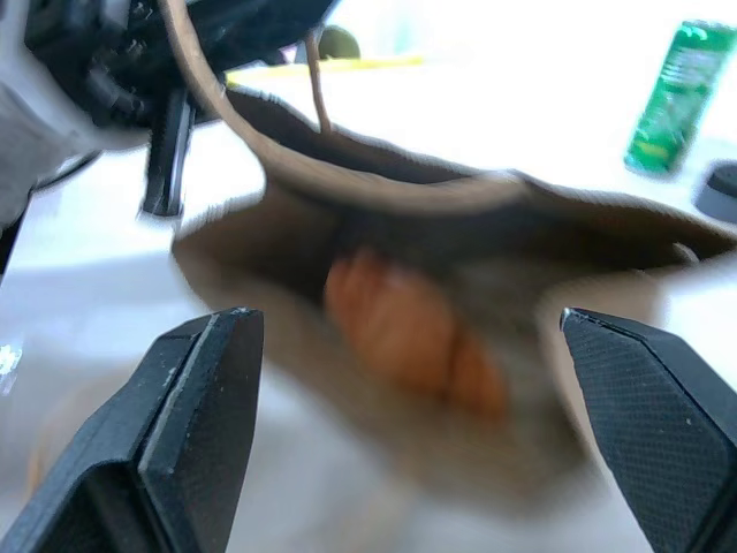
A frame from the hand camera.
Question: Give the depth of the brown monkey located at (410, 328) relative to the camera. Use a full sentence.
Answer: From the viewpoint of this photo, the brown monkey located at (410, 328) is 19.9 centimetres away.

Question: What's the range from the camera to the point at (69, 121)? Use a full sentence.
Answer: The distance between the lens and the point at (69, 121) is 15.6 centimetres.

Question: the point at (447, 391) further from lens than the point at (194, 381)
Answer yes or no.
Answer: yes

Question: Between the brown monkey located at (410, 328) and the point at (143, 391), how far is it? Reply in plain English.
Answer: Straight-line distance, the point at (143, 391) to the brown monkey located at (410, 328): 14.5 centimetres.

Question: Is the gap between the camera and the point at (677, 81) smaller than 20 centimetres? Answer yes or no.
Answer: no

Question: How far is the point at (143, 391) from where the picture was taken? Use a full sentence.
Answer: The picture puts the point at (143, 391) at a depth of 6.4 centimetres.

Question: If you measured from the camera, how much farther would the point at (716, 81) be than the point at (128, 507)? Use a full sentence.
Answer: The point at (716, 81) is more remote from the camera than the point at (128, 507) by 33.6 centimetres.

